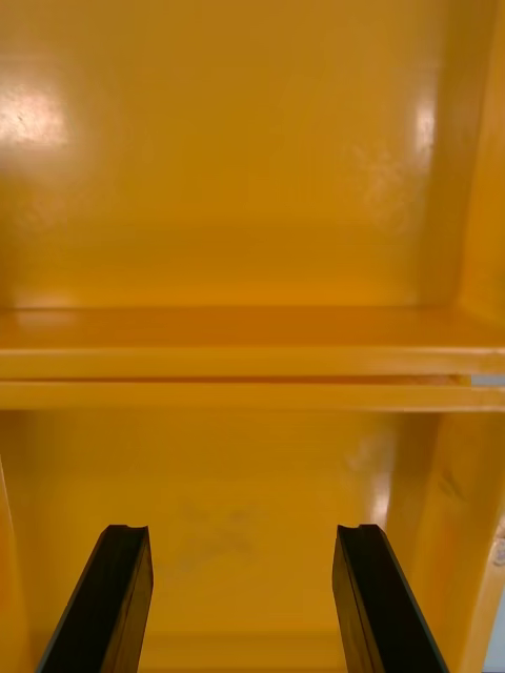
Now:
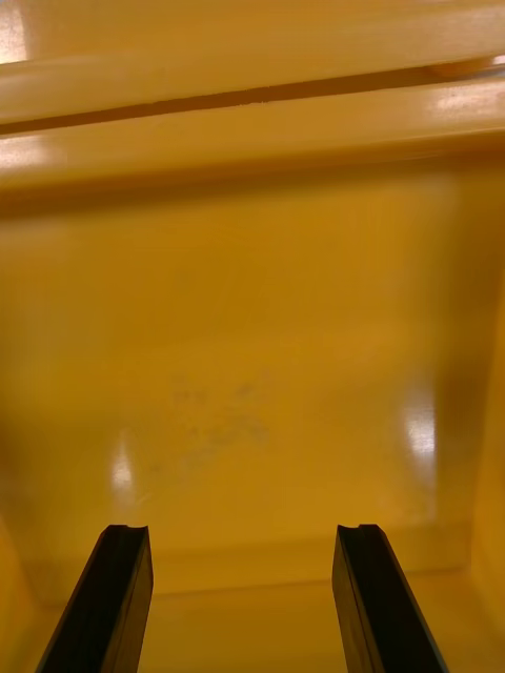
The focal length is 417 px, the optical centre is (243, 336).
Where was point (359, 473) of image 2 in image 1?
[318, 585]
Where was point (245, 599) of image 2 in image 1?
out of view
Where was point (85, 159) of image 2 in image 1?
[164, 400]
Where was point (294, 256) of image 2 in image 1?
[286, 427]
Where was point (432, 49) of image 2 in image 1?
[384, 366]
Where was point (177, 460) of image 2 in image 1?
[177, 562]
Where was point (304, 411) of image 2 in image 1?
[281, 535]
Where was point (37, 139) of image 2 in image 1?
[136, 386]
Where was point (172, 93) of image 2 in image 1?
[224, 371]
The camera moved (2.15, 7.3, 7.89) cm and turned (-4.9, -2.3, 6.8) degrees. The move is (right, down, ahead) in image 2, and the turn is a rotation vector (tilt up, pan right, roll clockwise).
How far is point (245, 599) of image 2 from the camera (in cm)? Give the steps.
In image 1: out of view, so can't triangulate
Estimated depth ≈ 28.3 cm
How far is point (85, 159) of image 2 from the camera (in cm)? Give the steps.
In image 1: (164, 400)
Lens distortion: small
With the camera's turn undone = (164, 400) rotated by (4.9, 2.3, -6.8) degrees = (188, 371)
Disparity in y = 371 - 159 = 212 px
Pixels from centre = 371 - 336 = 35 px
Depth = (focal length × move down - pixels from centre × move ahead) / disparity = (417 × 7.3 - 35 × 7.89) / 212 = (3044.1 - 276.15) / 212 = 2767.95 / 212 = 13.1 cm
